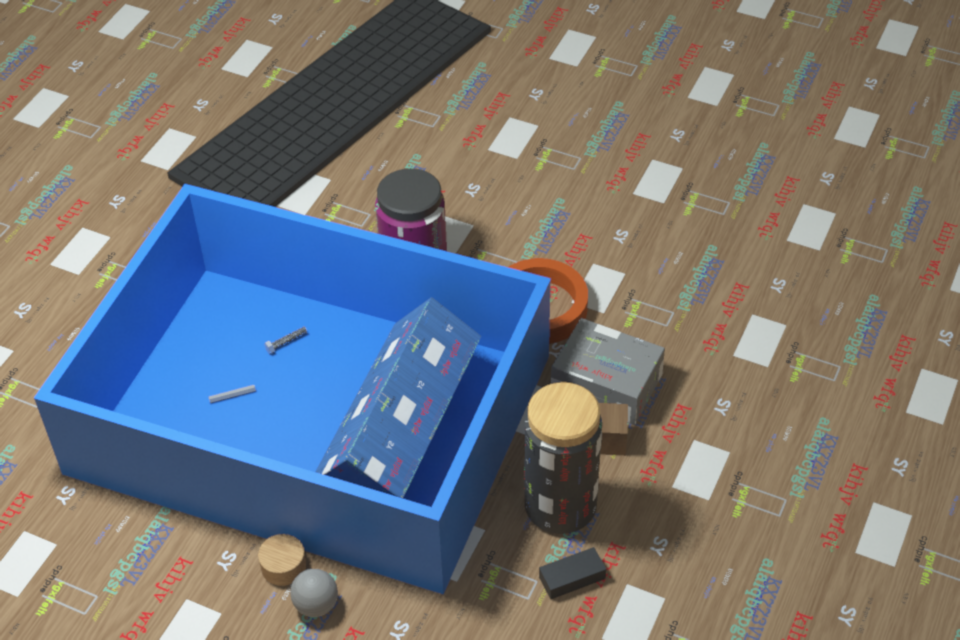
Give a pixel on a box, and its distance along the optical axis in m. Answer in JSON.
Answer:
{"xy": [401, 401], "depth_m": 1.481}

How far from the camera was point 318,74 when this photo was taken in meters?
1.904

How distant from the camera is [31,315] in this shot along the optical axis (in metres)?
1.676

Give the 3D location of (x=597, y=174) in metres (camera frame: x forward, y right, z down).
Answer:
(1.804, 0.135, -0.167)

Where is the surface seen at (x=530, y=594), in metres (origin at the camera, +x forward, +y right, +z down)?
(1.440, 0.046, 0.251)

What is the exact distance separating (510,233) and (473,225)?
43mm

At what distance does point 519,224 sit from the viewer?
5.753ft

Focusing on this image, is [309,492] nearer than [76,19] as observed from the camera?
Yes

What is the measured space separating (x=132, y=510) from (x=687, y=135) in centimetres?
77.7

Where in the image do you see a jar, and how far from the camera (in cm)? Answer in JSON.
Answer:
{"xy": [562, 457], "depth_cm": 138.5}

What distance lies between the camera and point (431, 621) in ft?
4.670

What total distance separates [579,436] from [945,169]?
2.219 ft

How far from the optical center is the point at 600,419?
140.4 centimetres

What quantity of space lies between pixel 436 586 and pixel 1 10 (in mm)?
1043

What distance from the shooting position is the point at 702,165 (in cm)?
181.1

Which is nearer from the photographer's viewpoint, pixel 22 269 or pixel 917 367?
pixel 917 367

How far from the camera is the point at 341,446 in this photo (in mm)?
1464

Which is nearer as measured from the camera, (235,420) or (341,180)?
(235,420)

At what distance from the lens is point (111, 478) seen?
150.8cm
